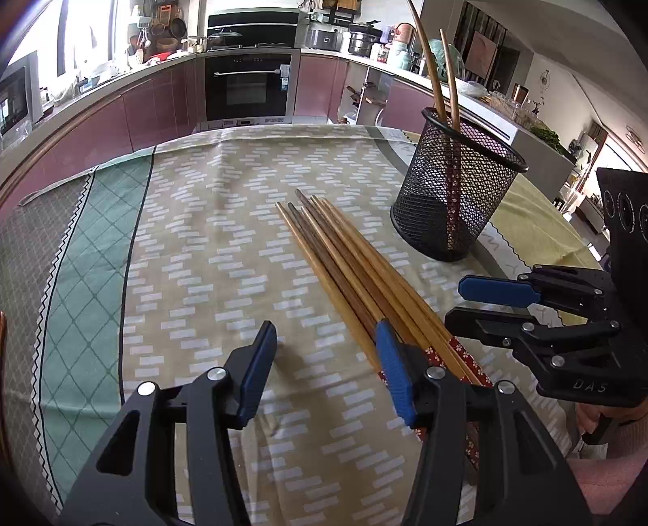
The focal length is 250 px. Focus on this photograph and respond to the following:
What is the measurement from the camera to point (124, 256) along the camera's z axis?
5.45 inches

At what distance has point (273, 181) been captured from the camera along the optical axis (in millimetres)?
217

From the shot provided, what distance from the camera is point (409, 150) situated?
1.002 ft

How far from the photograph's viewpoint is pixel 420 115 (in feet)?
3.02

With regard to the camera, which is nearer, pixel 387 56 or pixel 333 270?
pixel 333 270

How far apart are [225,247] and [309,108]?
237.4 centimetres

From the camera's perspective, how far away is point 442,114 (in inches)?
6.03

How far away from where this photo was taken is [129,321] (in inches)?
4.42

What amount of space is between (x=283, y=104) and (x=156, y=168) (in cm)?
220.4

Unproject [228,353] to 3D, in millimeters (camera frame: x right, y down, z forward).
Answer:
(-50, 47, 116)

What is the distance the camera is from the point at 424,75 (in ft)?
3.19

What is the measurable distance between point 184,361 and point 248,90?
7.685ft

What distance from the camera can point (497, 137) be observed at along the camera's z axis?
0.15 m

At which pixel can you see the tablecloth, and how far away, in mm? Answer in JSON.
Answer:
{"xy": [195, 259], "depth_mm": 149}

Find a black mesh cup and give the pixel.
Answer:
[458,194]

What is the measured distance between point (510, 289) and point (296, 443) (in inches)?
6.11

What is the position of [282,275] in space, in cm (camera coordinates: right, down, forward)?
(-2.7, 0.8, 15.3)

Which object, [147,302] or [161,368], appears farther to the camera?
[147,302]

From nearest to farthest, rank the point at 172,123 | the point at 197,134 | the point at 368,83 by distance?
the point at 197,134 → the point at 172,123 → the point at 368,83

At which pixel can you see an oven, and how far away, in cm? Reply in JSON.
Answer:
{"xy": [247, 87], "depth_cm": 171.4}
